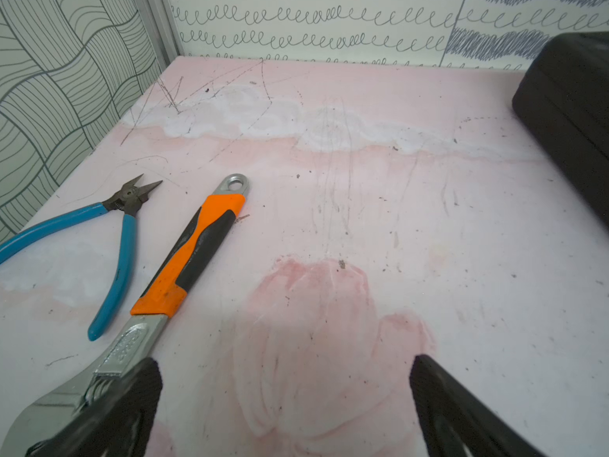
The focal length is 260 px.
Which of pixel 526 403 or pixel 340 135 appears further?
pixel 340 135

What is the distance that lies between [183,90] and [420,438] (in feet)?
1.229

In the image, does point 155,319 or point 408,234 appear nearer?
point 155,319

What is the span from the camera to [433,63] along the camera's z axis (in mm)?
366

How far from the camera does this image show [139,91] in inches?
13.66

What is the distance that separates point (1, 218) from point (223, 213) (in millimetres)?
207

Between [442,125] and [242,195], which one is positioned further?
[442,125]

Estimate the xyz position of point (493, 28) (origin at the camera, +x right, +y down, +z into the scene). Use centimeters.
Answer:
(22.6, -22.6, 33.1)

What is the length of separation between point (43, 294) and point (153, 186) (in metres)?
0.101

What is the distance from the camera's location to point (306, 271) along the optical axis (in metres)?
0.178

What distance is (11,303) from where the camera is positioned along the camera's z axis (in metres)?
0.161

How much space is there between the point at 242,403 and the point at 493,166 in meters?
0.255

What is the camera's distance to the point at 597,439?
0.134 metres

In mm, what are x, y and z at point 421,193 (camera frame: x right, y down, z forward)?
(92, -26, 218)

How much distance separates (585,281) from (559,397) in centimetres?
7.6

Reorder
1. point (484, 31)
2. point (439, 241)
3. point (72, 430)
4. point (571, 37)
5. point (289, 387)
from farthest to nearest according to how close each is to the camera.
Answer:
point (484, 31) → point (571, 37) → point (439, 241) → point (289, 387) → point (72, 430)

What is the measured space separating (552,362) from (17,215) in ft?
1.335

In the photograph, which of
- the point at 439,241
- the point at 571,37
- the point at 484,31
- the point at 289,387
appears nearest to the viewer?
the point at 289,387

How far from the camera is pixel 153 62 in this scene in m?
0.371

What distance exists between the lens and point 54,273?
173 millimetres

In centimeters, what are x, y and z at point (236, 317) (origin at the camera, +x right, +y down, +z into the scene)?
(-4.2, 5.1, 16.0)

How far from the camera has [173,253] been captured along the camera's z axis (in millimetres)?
168

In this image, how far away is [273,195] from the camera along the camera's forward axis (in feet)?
0.705
